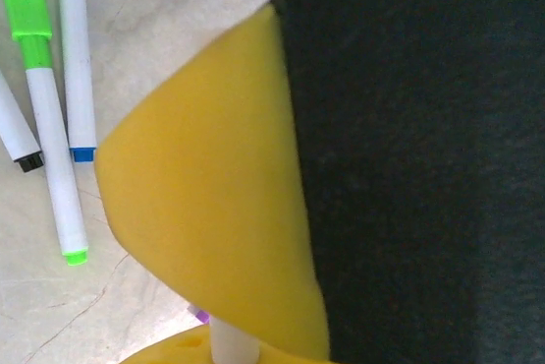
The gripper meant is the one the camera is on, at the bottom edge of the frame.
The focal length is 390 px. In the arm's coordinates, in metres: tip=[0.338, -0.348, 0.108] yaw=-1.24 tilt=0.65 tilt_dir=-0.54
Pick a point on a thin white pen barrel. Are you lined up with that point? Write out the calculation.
Thin white pen barrel: pixel (232, 341)
Going straight down, the gripper lands at: (136, 274)
Error right in the picture ≈ -0.014 m (as if seen from straight overhead; perspective puts the point's pixel right of the landing spot)
Error up in the picture ≈ 0.012 m (as if seen from straight overhead; perspective puts the point's pixel below the landing spot)
Picture right, in the arm's axes = (cos(yaw), sin(yaw)) = (cos(-1.24), sin(-1.24)) = (0.325, -0.946)
Picture up, in the arm's axes = (-sin(yaw), cos(yaw)) = (0.946, 0.325)
Move = error right × picture right + error up × picture up = -0.014 × (0.325, -0.946) + 0.012 × (0.946, 0.325) = (0.007, 0.017) m
Goal = tip + move = (0.338, -0.348) + (0.007, 0.017) = (0.345, -0.331) m
Distance to move = √(0.007² + 0.017²) = 0.018 m
Lined up (within 0.02 m)? 0.018 < 0.02, so yes
